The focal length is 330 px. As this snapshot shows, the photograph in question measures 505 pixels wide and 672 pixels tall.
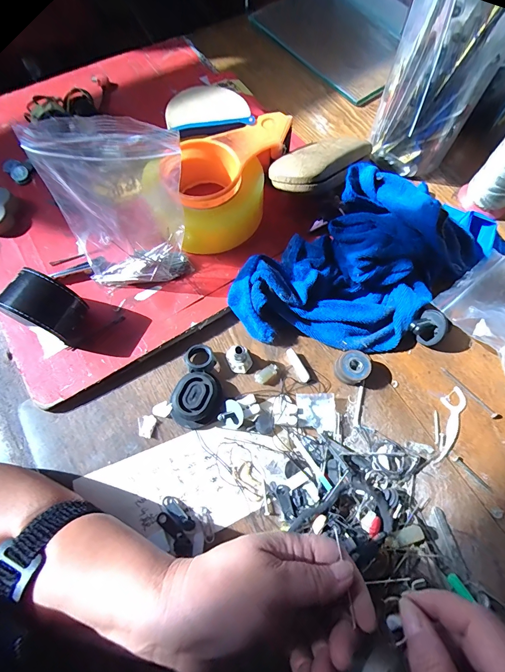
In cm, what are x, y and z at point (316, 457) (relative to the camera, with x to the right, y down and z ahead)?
(5.6, 10.5, 29.1)

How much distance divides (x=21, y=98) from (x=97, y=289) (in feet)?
1.051

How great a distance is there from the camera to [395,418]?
12.20 inches

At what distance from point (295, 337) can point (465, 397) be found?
6.69 inches

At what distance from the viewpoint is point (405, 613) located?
0.188 metres

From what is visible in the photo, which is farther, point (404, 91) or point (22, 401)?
point (404, 91)

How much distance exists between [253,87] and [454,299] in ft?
1.331

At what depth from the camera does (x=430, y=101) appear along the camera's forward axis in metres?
0.343

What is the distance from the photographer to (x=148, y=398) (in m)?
0.311

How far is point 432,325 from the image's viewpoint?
1.050 ft

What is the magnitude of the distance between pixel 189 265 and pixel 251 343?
0.338ft

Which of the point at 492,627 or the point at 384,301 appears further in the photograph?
the point at 384,301

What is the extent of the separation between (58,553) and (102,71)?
547 mm

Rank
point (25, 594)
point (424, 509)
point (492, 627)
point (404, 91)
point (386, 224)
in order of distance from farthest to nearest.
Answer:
point (404, 91) → point (386, 224) → point (424, 509) → point (25, 594) → point (492, 627)

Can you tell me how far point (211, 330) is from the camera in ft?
1.096

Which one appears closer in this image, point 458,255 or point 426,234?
point 426,234

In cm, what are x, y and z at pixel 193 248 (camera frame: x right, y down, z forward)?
(-6.1, -9.2, 34.8)

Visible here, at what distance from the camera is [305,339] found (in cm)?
33.9

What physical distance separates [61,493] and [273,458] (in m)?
0.164

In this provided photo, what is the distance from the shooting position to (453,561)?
0.876ft

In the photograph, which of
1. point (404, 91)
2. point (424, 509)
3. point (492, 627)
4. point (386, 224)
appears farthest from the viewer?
point (404, 91)

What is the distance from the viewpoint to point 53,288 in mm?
287

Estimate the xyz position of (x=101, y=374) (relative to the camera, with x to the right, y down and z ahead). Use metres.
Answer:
(-0.138, 0.035, 0.307)
